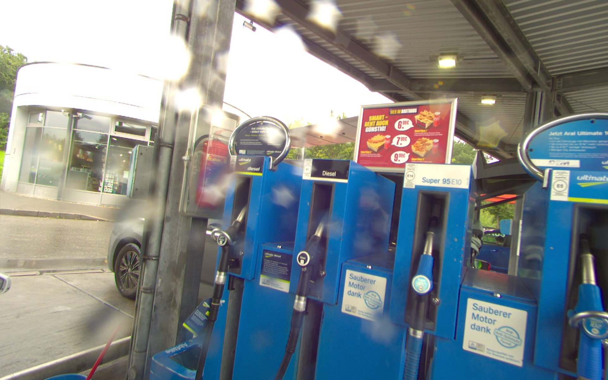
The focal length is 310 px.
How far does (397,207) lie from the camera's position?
174 centimetres

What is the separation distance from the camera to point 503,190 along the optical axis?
2.10 metres

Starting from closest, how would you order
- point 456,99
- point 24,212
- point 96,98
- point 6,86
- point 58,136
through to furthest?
point 456,99 → point 24,212 → point 96,98 → point 58,136 → point 6,86

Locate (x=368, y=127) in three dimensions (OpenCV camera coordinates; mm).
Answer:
(266, -290, 1328)

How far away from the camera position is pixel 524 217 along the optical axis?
131 cm

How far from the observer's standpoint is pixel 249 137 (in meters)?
1.50

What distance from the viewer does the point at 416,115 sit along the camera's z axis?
1389 mm

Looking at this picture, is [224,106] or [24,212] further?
[24,212]

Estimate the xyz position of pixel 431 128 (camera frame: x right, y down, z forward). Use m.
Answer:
(0.51, -0.27, 1.27)

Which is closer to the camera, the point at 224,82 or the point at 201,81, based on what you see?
the point at 224,82

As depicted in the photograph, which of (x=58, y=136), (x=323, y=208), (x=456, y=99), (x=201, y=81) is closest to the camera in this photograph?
(x=456, y=99)

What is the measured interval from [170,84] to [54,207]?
35.5 feet

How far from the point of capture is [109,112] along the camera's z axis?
12688 mm

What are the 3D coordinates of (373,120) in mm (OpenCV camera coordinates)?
(329, -360, 1500)

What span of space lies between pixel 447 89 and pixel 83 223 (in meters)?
10.4

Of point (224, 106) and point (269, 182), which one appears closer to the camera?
point (269, 182)

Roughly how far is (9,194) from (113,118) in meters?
4.99

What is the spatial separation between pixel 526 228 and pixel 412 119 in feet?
2.22

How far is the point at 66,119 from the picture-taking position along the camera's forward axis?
1483cm

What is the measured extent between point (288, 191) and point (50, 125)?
64.4ft

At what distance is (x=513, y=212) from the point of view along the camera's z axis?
124 centimetres

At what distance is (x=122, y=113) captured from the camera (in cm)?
1279

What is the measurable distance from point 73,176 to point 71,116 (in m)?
2.46
